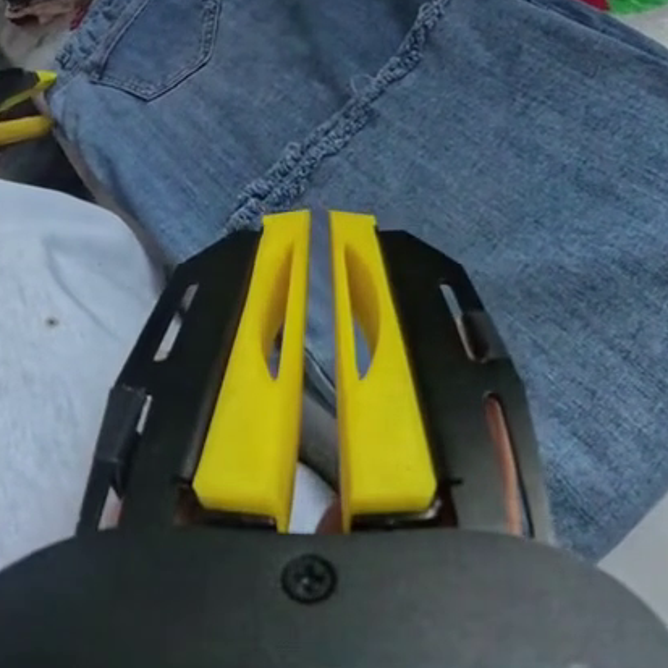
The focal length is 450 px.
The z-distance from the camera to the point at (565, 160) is 11.0 inches.
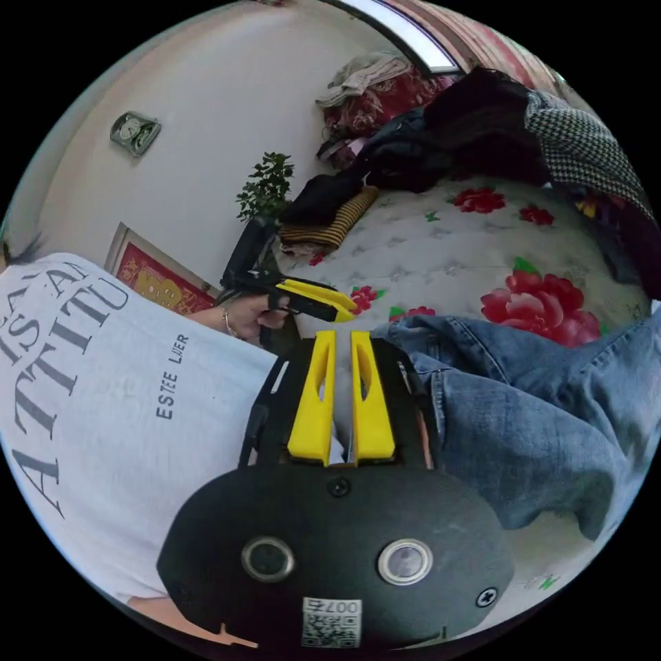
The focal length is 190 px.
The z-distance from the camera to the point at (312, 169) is 47.3 inches.
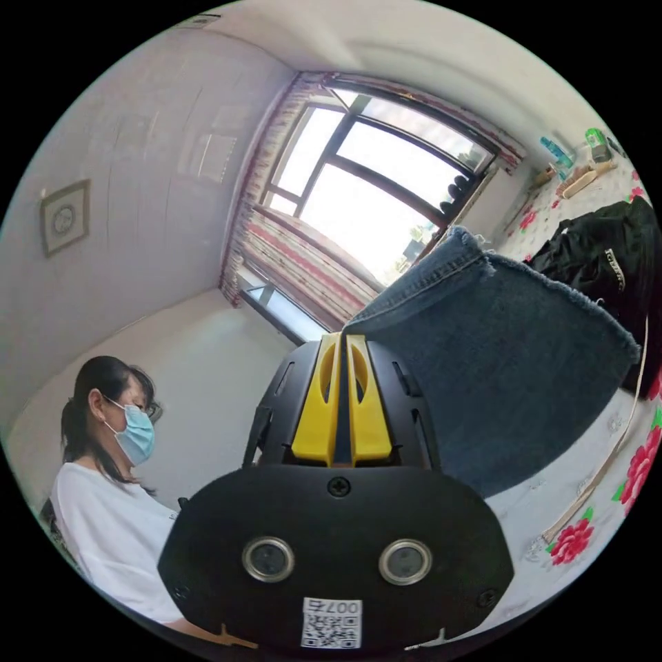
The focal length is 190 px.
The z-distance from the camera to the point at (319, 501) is 1.6 inches.
